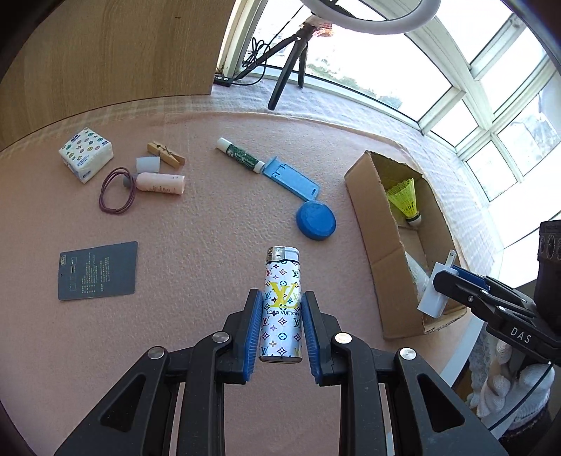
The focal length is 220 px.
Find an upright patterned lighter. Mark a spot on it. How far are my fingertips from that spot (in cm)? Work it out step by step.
Where the fingertips would meet: at (281, 295), depth ≈ 13.1 cm
Upright patterned lighter: at (281, 305), depth ≈ 10.8 cm
Forward = object depth - fingertip depth = 10.8 - 13.1 = -2.3 cm
Right of the fingertips ≈ 0.0 cm
Down from the fingertips ≈ -0.1 cm
Distance = sqrt(forward^2 + right^2 + down^2) = sqrt((-2.3)^2 + 0.0^2 + (-0.1)^2) = 2.3 cm
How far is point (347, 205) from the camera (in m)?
0.317
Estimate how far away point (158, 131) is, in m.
0.249
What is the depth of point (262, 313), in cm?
10.9
